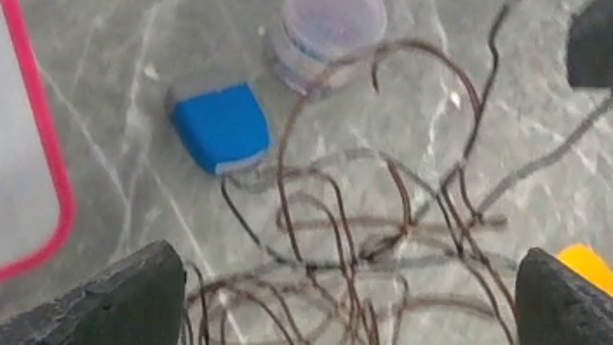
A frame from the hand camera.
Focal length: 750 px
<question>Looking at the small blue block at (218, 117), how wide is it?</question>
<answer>4.5 cm</answer>
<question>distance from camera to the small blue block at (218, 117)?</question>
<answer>40.1 cm</answer>
